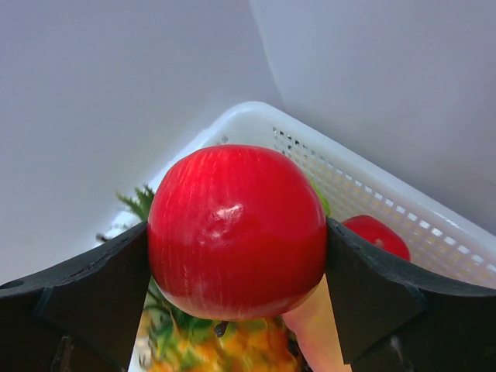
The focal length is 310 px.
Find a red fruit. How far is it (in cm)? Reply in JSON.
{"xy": [238, 228], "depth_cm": 10.5}
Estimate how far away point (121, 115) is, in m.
0.267
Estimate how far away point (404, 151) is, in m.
0.303
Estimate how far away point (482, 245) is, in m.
0.223
